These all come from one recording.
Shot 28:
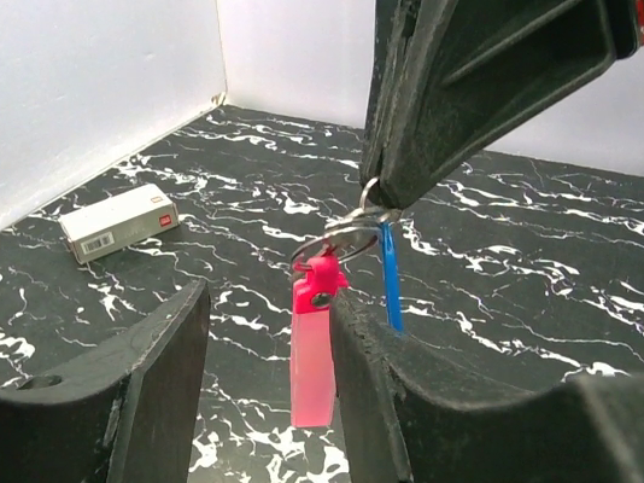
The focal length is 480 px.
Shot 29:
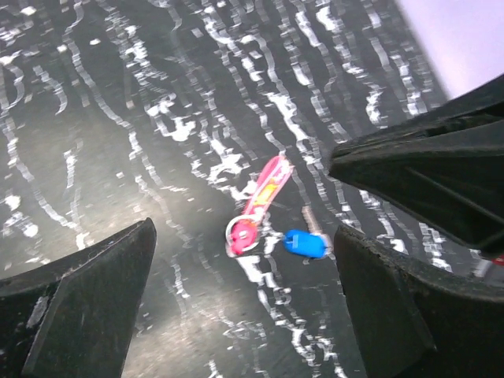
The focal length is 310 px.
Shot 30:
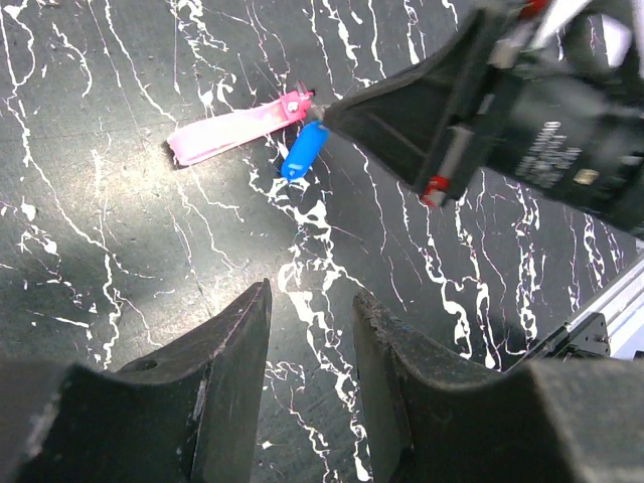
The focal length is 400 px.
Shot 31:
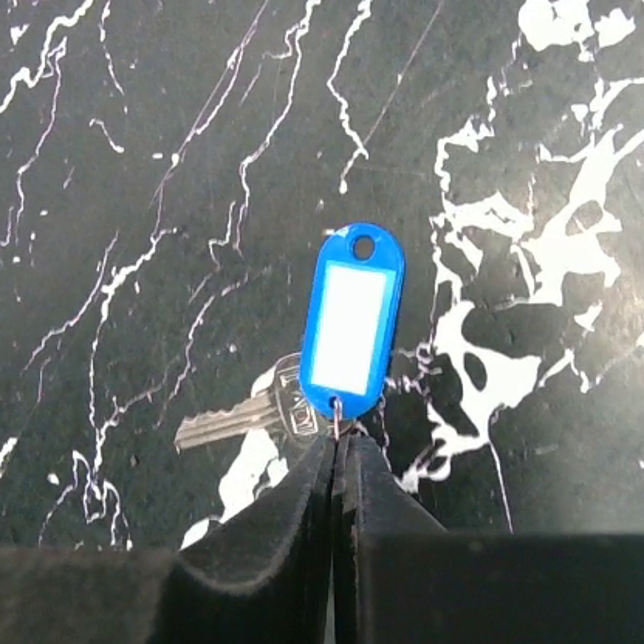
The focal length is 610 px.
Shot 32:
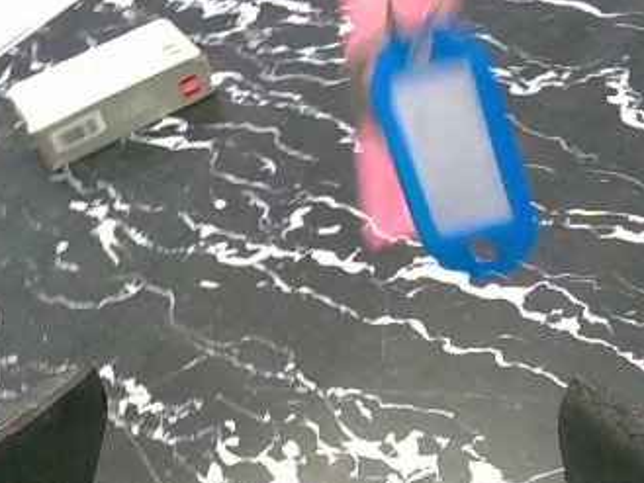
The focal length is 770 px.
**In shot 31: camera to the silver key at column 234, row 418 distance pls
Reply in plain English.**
About 166mm from the camera.

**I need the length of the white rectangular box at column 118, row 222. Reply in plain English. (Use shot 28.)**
My estimate is 114mm.

